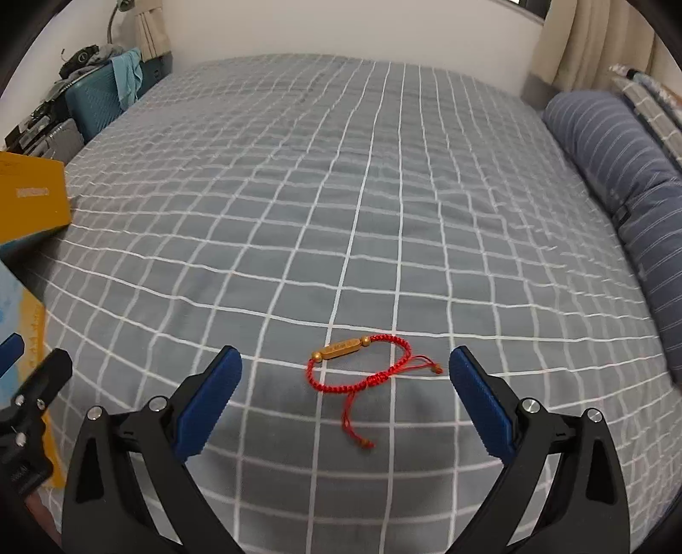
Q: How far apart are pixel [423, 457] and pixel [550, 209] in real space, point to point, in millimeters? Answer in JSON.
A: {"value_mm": 448}
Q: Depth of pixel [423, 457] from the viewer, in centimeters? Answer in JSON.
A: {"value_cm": 14.2}
